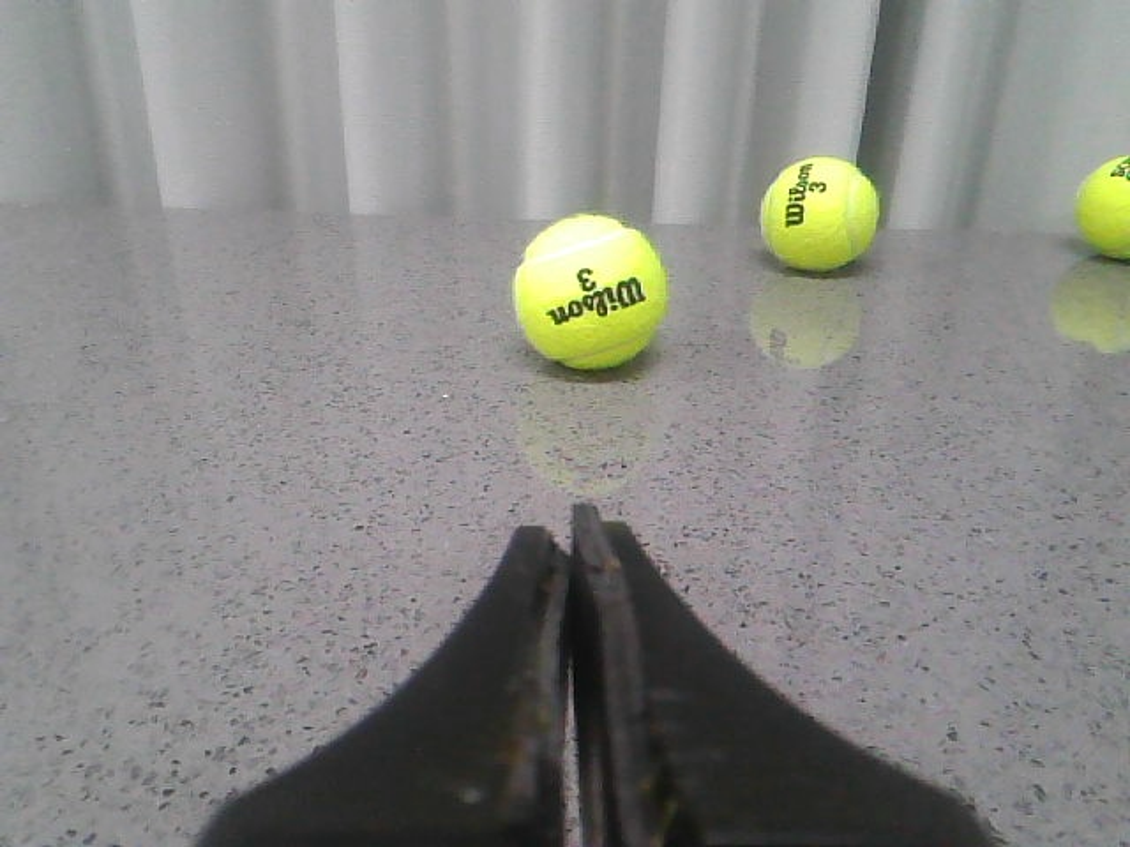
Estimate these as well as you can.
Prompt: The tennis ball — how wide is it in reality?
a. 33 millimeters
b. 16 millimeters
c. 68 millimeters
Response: c

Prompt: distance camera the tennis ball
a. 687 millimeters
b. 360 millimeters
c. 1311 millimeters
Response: b

